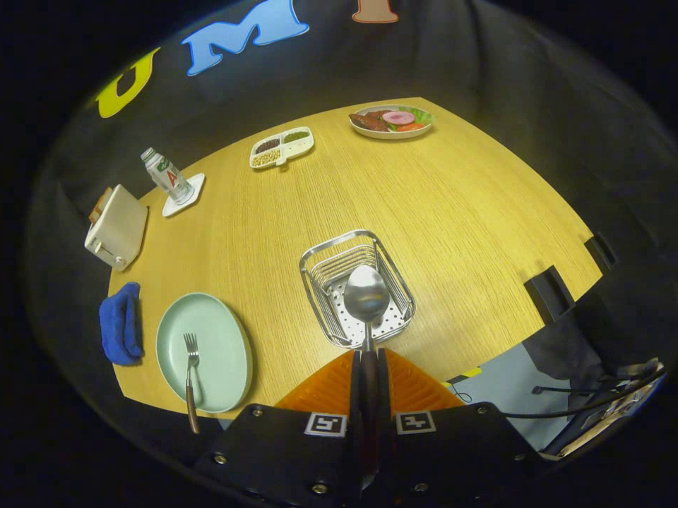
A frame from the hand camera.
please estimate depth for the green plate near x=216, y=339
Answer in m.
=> The camera is 0.269 m from the green plate near x=216, y=339.
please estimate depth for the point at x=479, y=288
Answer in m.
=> The camera is 0.242 m from the point at x=479, y=288.
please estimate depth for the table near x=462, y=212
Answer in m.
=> The camera is 0.310 m from the table near x=462, y=212.
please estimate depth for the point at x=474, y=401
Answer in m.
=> The camera is 0.634 m from the point at x=474, y=401.
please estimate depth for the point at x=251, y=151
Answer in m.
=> The camera is 0.533 m from the point at x=251, y=151.
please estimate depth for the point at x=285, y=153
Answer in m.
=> The camera is 0.483 m from the point at x=285, y=153.
